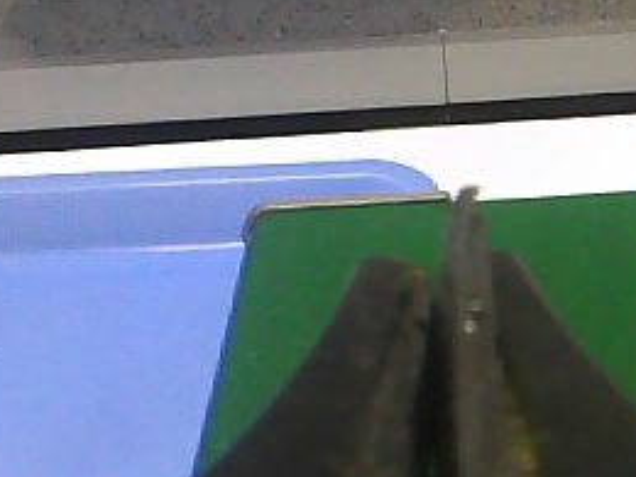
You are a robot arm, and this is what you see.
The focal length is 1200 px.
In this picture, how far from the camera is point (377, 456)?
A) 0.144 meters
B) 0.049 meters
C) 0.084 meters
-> C
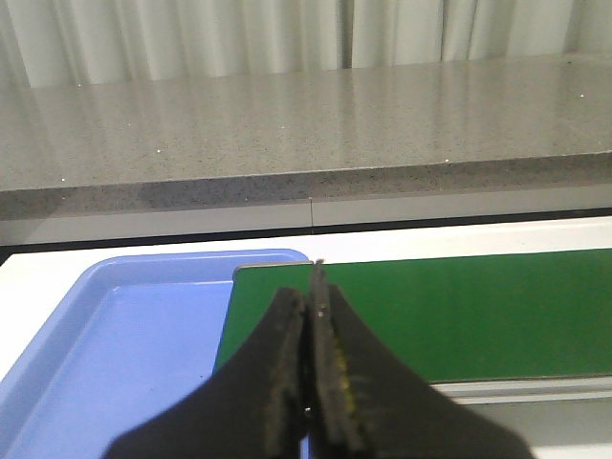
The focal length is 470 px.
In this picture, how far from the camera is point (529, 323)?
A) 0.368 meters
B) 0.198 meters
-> A
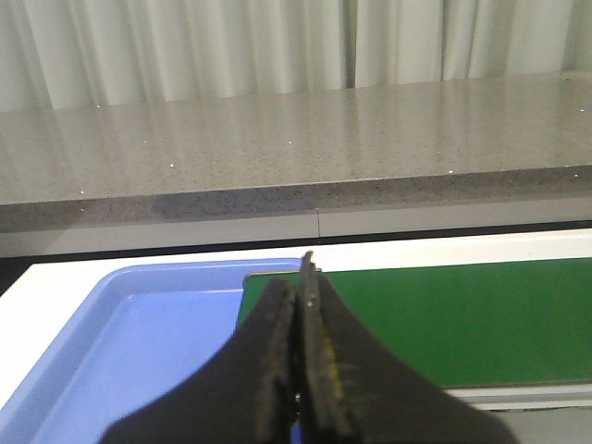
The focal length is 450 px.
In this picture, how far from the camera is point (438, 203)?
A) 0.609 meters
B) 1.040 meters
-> A
